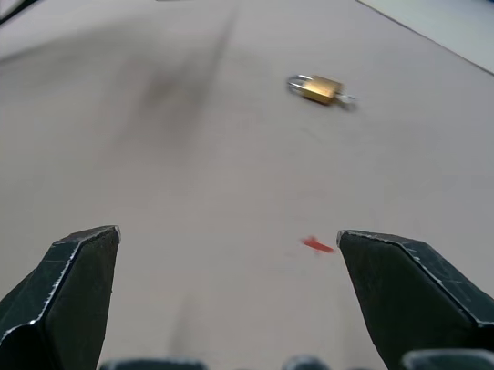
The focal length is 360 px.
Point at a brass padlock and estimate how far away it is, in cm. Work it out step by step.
Location: (323, 90)
Endpoints: (289, 79), (354, 101)
Size in pixels = √((354 − 289)² + (101 − 79)²) = 69 px
Physical size ≈ 5.2 cm
Depth = focal length × physical size ÷ size in pixels = 360 × 5.2 ÷ 69 = 27.1 cm
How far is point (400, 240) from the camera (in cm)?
8.0
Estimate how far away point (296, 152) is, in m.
0.23
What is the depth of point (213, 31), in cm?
33.8
